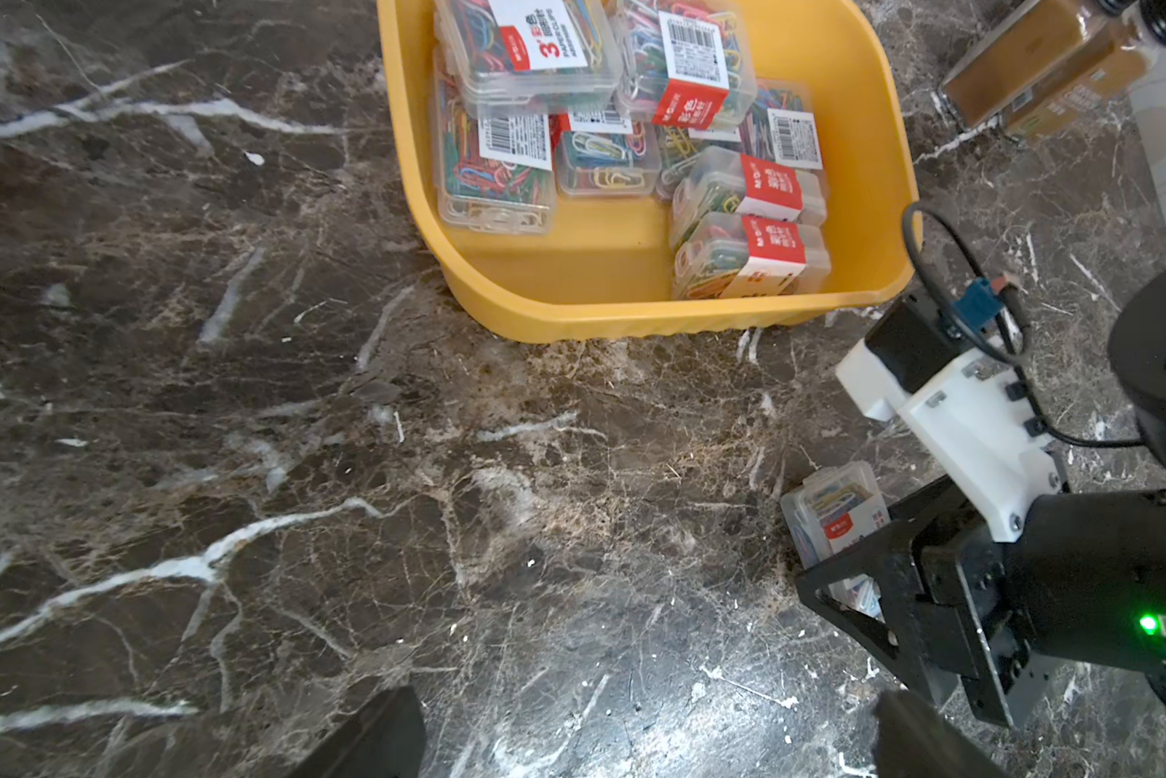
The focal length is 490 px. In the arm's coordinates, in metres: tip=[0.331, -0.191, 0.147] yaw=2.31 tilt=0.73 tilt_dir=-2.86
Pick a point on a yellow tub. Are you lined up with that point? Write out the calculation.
Yellow tub: at (581, 283)
Where the gripper would land if lowered straight down: (533, 608)
Gap right in the picture ≈ 0.017 m
Gap up in the picture ≈ 0.146 m
Picture right, in the arm's axes = (cos(yaw), sin(yaw)) = (cos(2.31), sin(2.31)) = (-0.674, 0.739)
Picture up, in the arm's axes = (-sin(yaw), cos(yaw)) = (-0.739, -0.674)
Move = gap right · picture right + gap up · picture up = 0.017 · (-0.674, 0.739) + 0.146 · (-0.739, -0.674) = (-0.119, -0.086) m
New position = tip + move = (0.331, -0.191) + (-0.119, -0.086) = (0.212, -0.277) m
Length of the move = √((-0.119)² + (-0.086)²) = 0.147 m
Lined up (within 0.02 m)? 0.147 ≥ 0.02, so no
